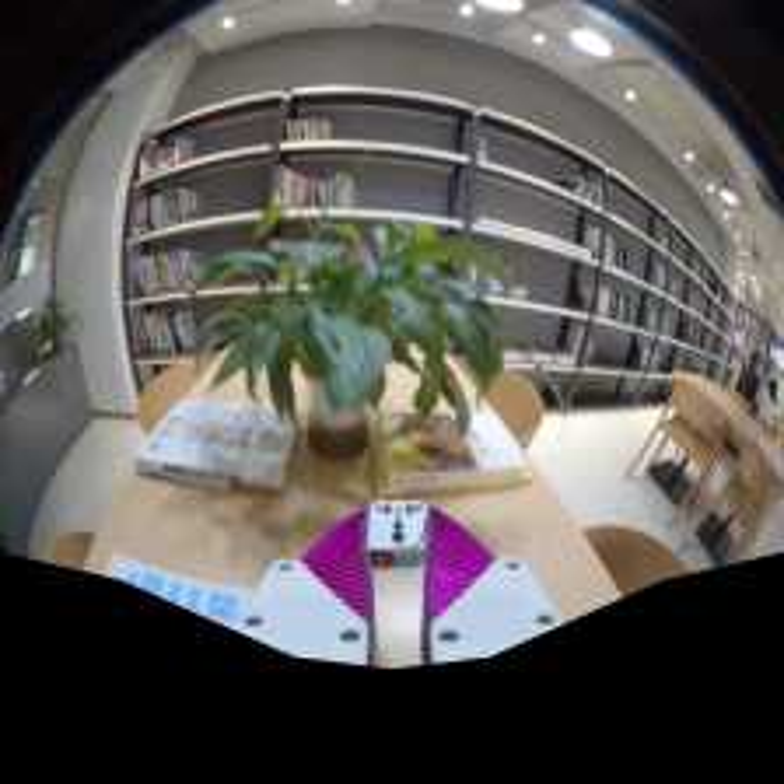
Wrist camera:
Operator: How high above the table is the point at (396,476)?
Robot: roughly 36mm
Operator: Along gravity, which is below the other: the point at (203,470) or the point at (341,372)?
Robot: the point at (203,470)
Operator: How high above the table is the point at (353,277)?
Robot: roughly 266mm
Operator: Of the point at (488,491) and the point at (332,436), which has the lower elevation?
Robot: the point at (488,491)
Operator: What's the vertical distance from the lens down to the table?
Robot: roughly 302mm
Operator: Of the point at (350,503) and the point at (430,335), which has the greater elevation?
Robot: the point at (430,335)
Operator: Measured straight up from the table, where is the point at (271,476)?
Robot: roughly 30mm
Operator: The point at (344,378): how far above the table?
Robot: roughly 202mm
